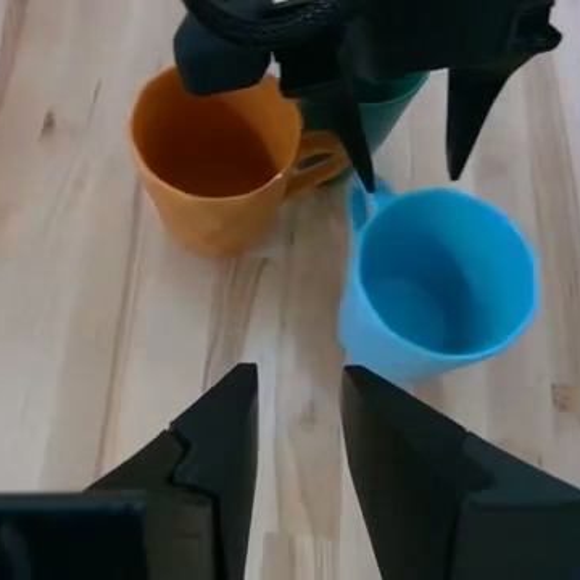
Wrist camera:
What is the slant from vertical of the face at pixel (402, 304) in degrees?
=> 83
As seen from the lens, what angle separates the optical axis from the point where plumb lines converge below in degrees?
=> 19
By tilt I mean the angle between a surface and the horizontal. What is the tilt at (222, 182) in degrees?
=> 17
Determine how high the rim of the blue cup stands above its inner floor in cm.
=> 8.4
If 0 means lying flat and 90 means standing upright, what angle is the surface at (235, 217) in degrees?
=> 86
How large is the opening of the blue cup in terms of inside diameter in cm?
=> 7.8
